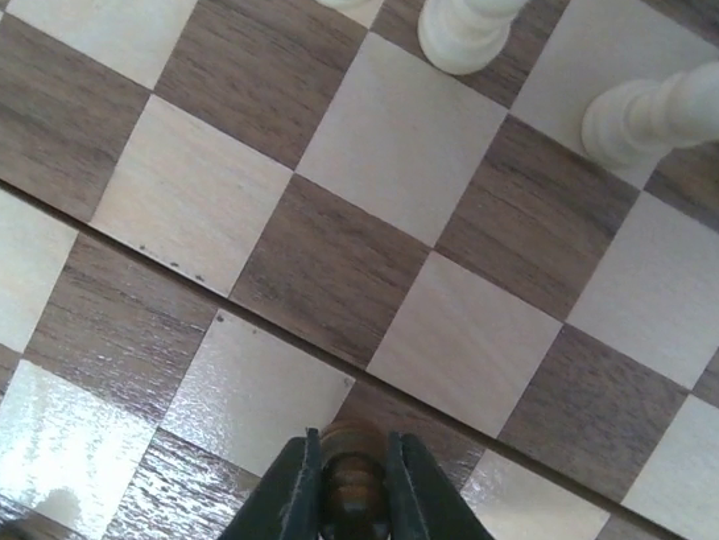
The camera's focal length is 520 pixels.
Q1. what depth is pixel (334,438) at
Answer in a sentence.
A1. The distance between the lens and pixel (334,438) is 93 mm.

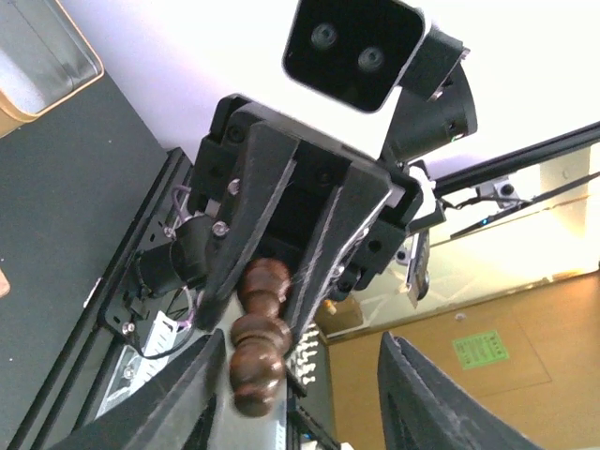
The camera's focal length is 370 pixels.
Q2. what depth is pixel (580,196) at
Answer in a sentence.
A2. The distance between the lens and pixel (580,196) is 2873 mm.

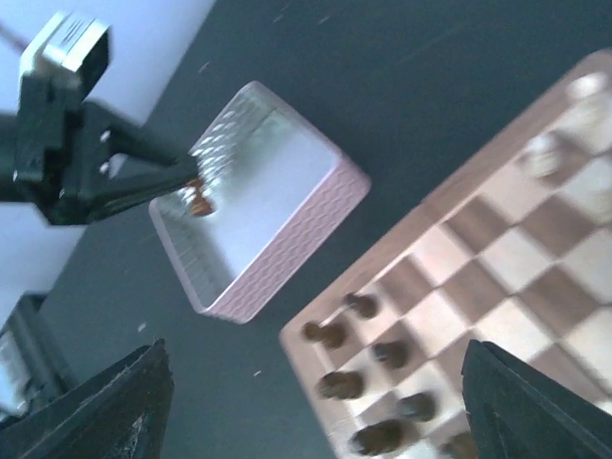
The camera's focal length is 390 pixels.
Q3. what depth is pixel (30,225) at
Answer in a sentence.
A3. The distance between the lens and pixel (30,225) is 612 mm.

